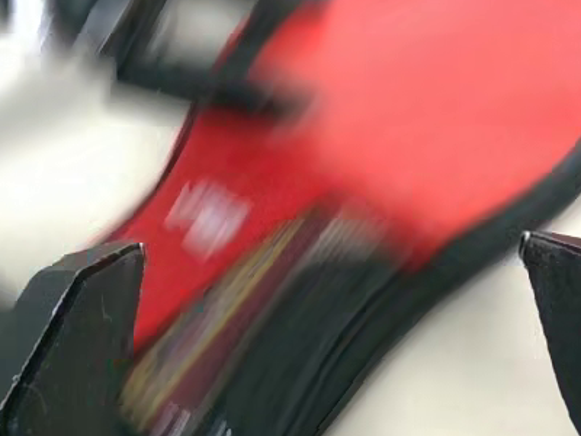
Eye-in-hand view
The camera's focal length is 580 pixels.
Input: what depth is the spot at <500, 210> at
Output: roughly 202 mm
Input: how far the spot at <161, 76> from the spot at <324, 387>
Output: roughly 136 mm
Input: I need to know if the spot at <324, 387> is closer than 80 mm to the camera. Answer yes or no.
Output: no
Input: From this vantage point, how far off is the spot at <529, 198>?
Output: roughly 202 mm
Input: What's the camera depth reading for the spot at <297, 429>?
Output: roughly 189 mm
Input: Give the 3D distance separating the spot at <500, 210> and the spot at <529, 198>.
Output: roughly 11 mm
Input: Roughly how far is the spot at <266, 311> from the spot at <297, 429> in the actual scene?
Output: roughly 42 mm
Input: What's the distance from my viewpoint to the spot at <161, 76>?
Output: roughly 230 mm
